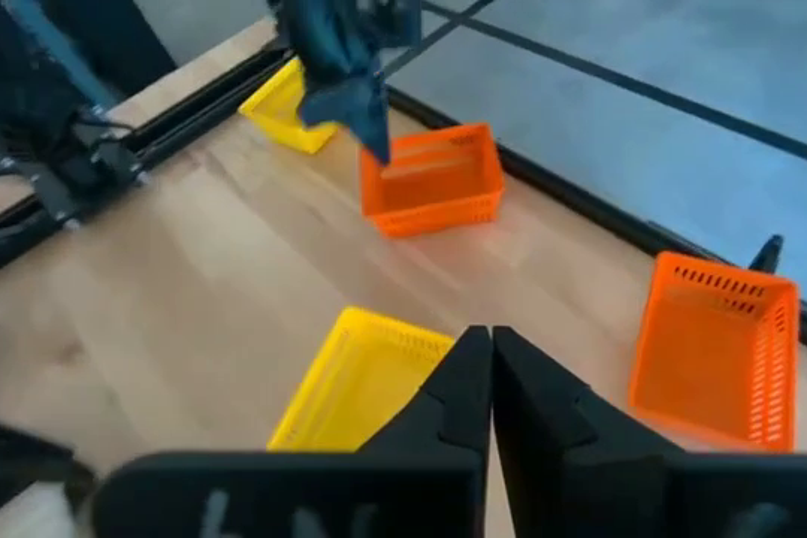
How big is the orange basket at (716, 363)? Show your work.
True size ≈ 15.6 cm
Opposite edges: (705, 441), (743, 269)
Apparent size = √((743 − 705)² + (441 − 269)²) = 176 px
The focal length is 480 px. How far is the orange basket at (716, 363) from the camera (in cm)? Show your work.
Depth = focal length × true size ÷ apparent size = 480 × 15.6 ÷ 176 = 42.5 cm
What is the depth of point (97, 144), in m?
0.65
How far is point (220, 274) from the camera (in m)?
0.57
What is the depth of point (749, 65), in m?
1.76
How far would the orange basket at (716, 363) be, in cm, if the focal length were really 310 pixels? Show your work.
Depth = focal length × true size ÷ apparent size = 310 × 15.6 ÷ 176 = 27.5 cm
